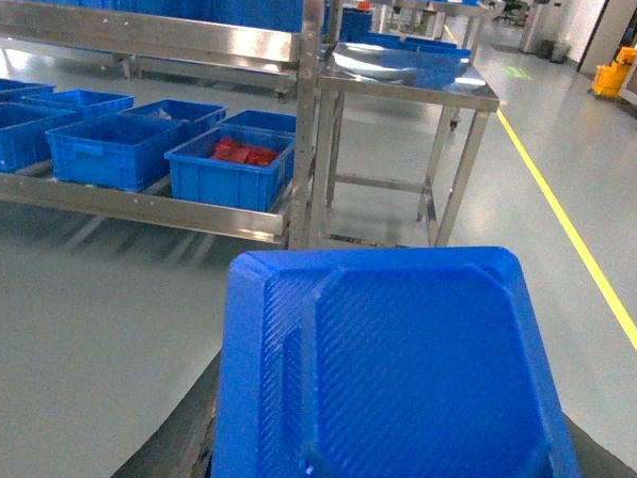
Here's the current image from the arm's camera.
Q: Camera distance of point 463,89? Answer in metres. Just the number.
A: 1.335
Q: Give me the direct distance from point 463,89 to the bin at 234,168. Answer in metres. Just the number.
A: 0.751
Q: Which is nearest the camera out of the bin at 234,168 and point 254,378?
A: point 254,378
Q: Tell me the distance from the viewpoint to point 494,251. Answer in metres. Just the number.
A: 0.071
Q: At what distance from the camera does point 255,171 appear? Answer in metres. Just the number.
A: 1.344
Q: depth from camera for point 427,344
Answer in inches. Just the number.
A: 2.5
